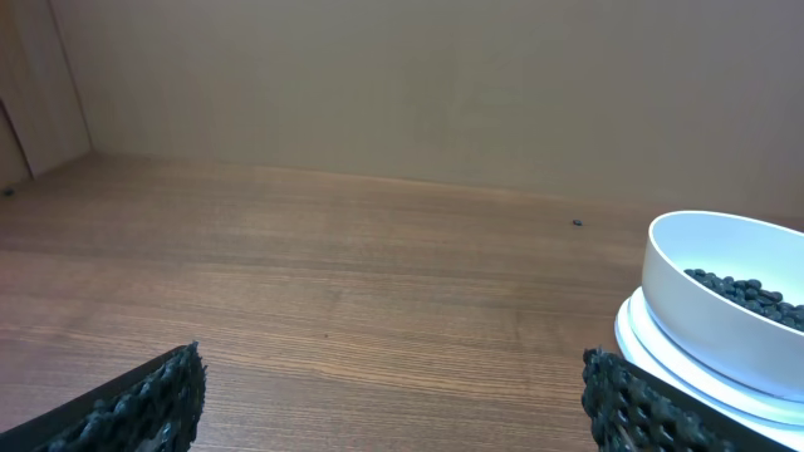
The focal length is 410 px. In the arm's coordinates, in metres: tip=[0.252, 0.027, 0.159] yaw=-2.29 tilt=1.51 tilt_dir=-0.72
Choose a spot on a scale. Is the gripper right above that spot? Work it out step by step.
Scale: at (771, 414)
Spot straight below the gripper: below the picture
Gap right in the picture ≈ 0.245 m
Gap up in the picture ≈ 0.099 m
Picture right, in the arm's axes = (cos(yaw), sin(yaw)) = (cos(-2.29), sin(-2.29)) = (-0.659, -0.752)
Picture up, in the arm's axes = (-sin(yaw), cos(yaw)) = (0.752, -0.659)
Move = gap right × picture right + gap up × picture up = 0.245 × (-0.659, -0.752) + 0.099 × (0.752, -0.659) = (-0.087, -0.249) m
Goal = tip + move = (0.252, 0.027) + (-0.087, -0.249) = (0.165, -0.222) m
Distance to move = √((-0.087)² + (-0.249)²) = 0.264 m
Lined up (within 0.02 m)? 0.264 ≥ 0.02, so no
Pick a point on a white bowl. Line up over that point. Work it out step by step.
White bowl: at (733, 245)
Spot straight below the gripper: below the picture
Gap right in the picture ≈ 0.295 m
Gap up in the picture ≈ 0.233 m
Picture right, in the arm's axes = (cos(yaw), sin(yaw)) = (cos(-2.29), sin(-2.29)) = (-0.659, -0.752)
Picture up, in the arm's axes = (-sin(yaw), cos(yaw)) = (0.752, -0.659)
Move = gap right × picture right + gap up × picture up = 0.295 × (-0.659, -0.752) + 0.233 × (0.752, -0.659) = (-0.019, -0.375) m
Goal = tip + move = (0.252, 0.027) + (-0.019, -0.375) = (0.233, -0.348) m
Distance to move = √((-0.019)² + (-0.375)²) = 0.375 m
Lined up before moving (within 0.02 m)? 0.375 ≥ 0.02, so no
